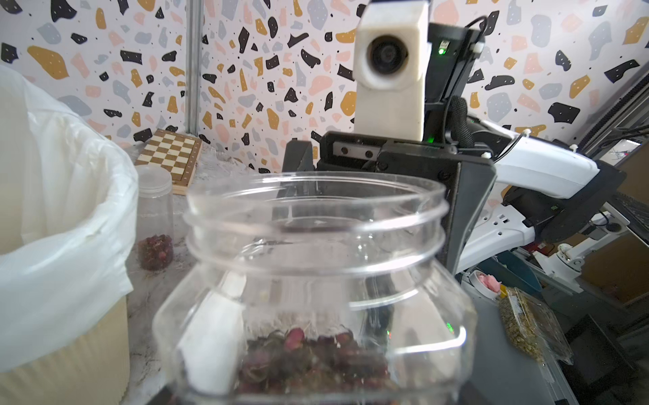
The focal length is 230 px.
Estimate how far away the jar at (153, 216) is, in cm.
38.8
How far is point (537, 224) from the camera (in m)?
0.360
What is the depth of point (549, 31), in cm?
47.6
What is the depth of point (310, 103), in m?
0.663
